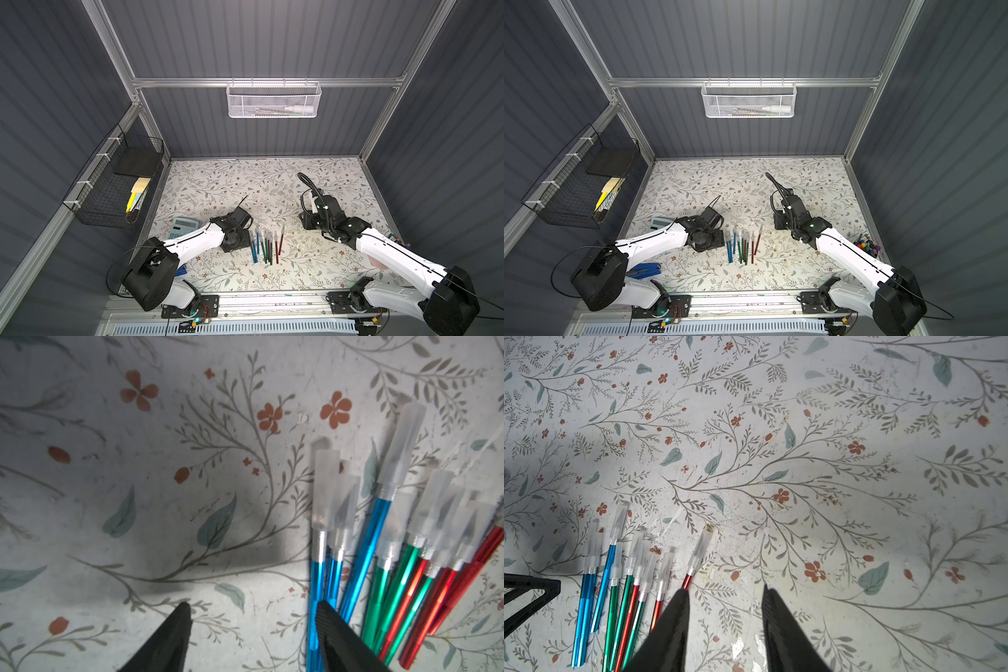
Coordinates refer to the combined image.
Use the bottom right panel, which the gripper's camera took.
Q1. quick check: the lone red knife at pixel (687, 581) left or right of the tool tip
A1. Left.

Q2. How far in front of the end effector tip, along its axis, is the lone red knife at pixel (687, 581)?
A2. 97 mm.

